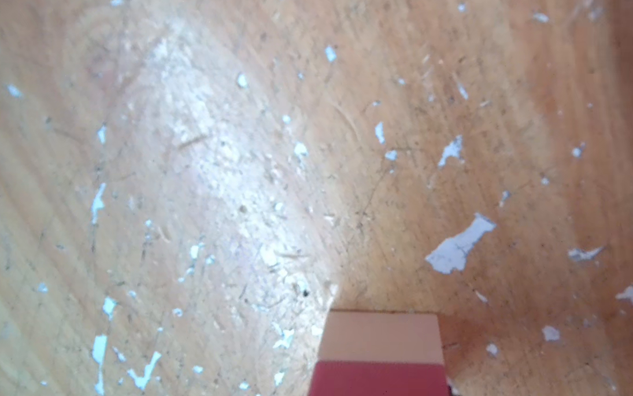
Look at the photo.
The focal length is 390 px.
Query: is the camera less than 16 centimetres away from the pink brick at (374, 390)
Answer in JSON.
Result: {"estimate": true}
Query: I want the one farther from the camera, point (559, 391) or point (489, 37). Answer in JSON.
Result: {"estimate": "point (559, 391)"}
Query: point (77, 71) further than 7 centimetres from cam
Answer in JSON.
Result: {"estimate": true}
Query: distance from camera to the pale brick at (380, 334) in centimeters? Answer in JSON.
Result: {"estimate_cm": 9.5}
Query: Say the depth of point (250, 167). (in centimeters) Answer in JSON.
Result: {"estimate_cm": 9.4}
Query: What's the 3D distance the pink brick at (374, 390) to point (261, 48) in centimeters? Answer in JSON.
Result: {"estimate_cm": 7.2}
